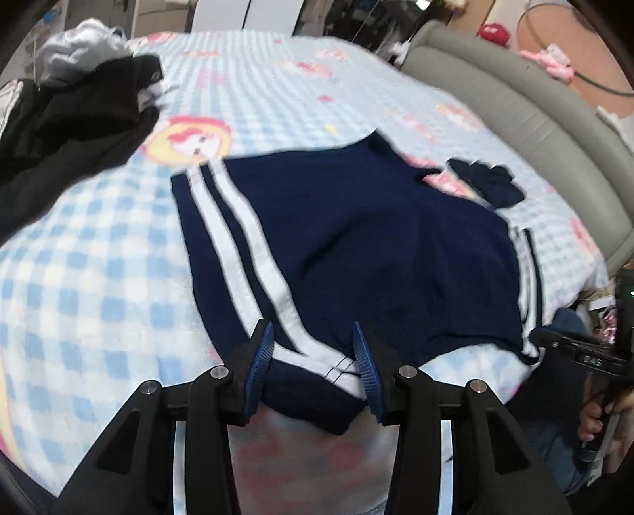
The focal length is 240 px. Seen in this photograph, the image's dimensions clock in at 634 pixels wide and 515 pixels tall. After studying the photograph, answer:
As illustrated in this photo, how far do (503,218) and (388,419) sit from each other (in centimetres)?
35.6

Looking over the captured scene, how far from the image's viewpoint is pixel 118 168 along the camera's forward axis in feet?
0.53

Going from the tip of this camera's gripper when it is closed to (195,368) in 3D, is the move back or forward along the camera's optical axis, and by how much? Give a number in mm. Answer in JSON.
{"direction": "back", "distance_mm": 28}

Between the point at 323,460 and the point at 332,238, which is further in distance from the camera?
the point at 332,238

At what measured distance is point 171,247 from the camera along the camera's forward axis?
134 mm

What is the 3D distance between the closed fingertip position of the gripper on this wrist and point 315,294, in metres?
0.02

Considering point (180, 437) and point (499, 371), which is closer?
point (180, 437)

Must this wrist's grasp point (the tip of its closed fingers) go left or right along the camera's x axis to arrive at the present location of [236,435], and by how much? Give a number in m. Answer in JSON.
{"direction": "left", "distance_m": 0.036}

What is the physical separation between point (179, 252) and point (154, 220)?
3.6 cm

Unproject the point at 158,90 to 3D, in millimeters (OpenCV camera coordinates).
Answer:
(-256, -287, 268)

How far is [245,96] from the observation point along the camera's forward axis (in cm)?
32.4

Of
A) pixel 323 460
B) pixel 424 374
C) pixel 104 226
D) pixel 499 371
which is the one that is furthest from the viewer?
pixel 499 371

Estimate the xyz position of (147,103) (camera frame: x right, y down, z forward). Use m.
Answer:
(-0.253, -0.244, 0.252)

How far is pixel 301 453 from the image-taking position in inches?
3.68

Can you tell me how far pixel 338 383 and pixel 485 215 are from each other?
0.944 feet

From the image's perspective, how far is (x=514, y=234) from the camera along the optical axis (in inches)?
10.89

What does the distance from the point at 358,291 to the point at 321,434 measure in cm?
8.7

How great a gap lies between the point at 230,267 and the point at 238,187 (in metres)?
0.07

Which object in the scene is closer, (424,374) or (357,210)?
(424,374)

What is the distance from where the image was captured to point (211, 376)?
71 mm

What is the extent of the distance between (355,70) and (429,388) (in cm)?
97.5

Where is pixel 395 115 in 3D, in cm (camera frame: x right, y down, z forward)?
(20.0, -35.3, 48.6)

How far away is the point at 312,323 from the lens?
0.425 ft

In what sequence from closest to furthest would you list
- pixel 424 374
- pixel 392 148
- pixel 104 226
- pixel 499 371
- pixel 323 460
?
pixel 424 374 < pixel 323 460 < pixel 104 226 < pixel 499 371 < pixel 392 148

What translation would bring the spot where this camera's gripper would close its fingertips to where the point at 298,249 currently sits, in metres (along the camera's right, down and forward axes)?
(-0.008, -0.042, 0.019)

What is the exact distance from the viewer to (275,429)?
0.320 feet

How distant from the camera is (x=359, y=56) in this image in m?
0.77
